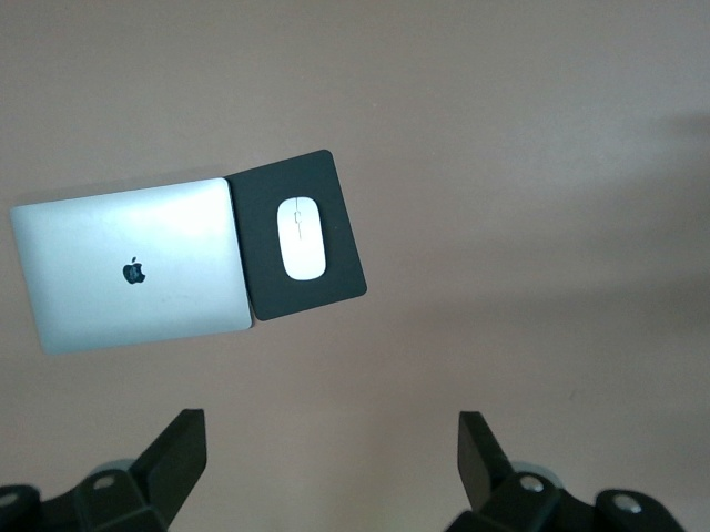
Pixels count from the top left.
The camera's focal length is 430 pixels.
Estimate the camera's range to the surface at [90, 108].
Approx. 57.4 centimeters.
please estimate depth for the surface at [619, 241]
Approx. 60.8 centimeters.
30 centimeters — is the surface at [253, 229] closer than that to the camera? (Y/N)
N.
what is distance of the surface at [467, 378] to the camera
Approx. 63.0 centimeters.
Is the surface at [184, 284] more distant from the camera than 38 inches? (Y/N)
N.
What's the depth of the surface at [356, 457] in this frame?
Approx. 64.3 centimeters.
